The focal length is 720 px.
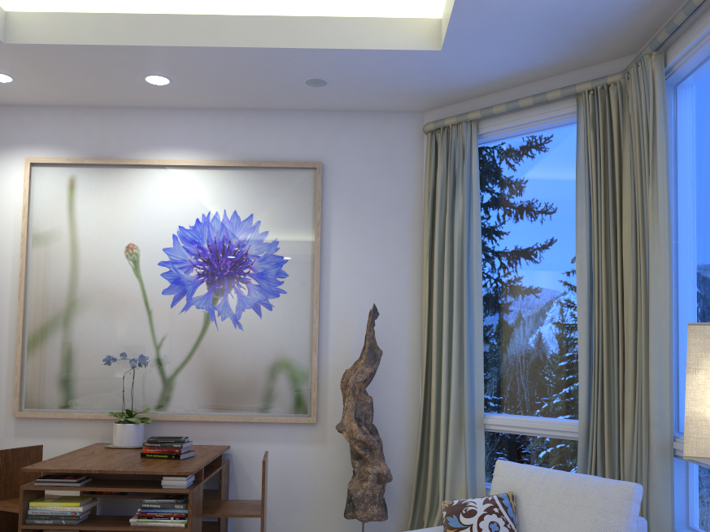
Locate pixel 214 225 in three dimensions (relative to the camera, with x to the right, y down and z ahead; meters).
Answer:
(-0.79, -0.23, 4.08)

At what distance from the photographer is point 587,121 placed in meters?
3.40

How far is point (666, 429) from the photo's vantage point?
279cm

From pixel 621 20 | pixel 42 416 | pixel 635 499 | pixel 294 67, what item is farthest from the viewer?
pixel 42 416

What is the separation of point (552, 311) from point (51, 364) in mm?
2723

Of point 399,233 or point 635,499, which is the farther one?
point 399,233

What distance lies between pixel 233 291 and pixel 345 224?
29.0 inches

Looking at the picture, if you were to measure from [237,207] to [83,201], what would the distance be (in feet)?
2.87

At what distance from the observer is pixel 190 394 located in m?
3.97

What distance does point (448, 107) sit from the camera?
4051mm

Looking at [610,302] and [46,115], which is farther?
[46,115]

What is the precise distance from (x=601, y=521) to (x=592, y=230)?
1.45 metres

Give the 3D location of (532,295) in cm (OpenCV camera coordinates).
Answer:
(90, 15, 364)

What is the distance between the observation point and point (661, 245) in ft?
9.44

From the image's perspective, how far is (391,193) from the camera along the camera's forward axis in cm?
411

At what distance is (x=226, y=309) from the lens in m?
4.02

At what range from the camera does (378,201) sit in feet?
13.5

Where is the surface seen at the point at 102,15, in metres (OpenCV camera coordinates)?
(-1.15, -1.14, 3.37)

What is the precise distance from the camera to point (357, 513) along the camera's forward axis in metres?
3.59

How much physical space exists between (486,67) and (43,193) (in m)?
2.52

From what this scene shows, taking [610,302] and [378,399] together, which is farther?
[378,399]

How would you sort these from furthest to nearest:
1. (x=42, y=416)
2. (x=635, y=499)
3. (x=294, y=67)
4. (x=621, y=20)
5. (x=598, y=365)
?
(x=42, y=416) → (x=294, y=67) → (x=598, y=365) → (x=621, y=20) → (x=635, y=499)

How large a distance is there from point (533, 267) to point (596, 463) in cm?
101
